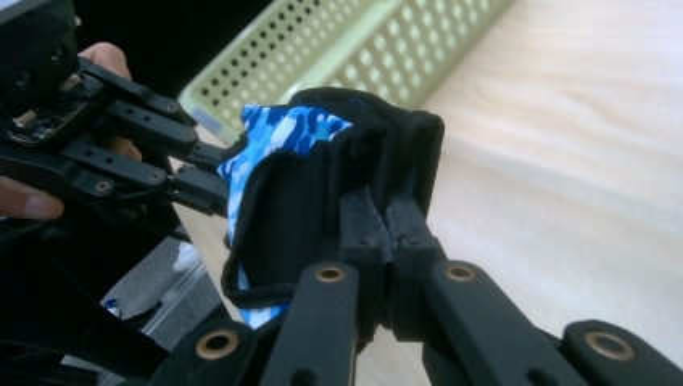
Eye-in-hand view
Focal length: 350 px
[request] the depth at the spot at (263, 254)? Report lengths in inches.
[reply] 4.2in
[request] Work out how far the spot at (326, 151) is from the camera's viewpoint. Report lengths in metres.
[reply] 0.098m
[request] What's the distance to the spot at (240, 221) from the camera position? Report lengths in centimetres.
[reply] 10.9cm
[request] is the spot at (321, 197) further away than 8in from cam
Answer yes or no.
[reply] no
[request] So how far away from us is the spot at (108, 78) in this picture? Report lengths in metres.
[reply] 0.185m
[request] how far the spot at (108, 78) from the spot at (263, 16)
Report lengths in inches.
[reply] 9.3in
